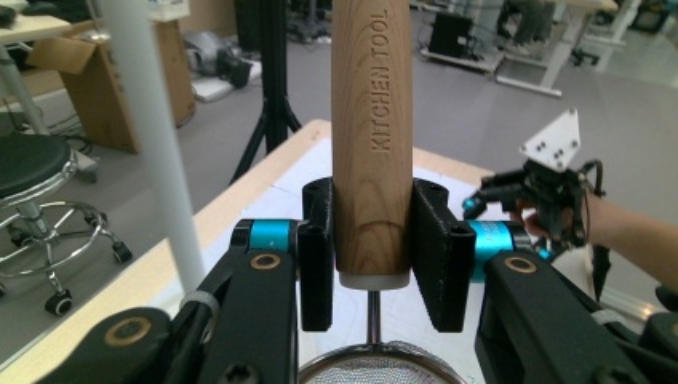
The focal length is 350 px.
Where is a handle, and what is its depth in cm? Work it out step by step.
Position in the image: (370, 21)
Edges: (333, 145), (411, 145)
Size in the image = 411 - 333 = 78 px
Real size ≈ 2.2 cm
Depth = focal length × real size / size in the image = 350 × 2.2 / 78 = 9.9 cm
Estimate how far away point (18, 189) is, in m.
0.861
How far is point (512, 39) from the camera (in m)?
3.740
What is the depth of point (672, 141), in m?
2.486
